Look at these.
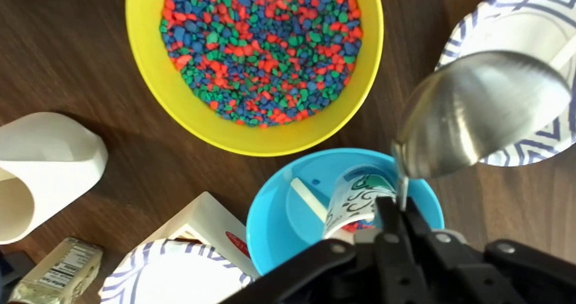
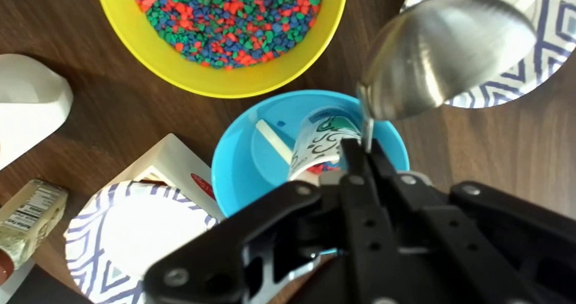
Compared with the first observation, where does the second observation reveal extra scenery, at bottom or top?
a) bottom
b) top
a
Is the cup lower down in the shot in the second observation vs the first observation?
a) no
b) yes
a
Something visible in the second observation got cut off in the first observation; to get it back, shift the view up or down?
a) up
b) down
b
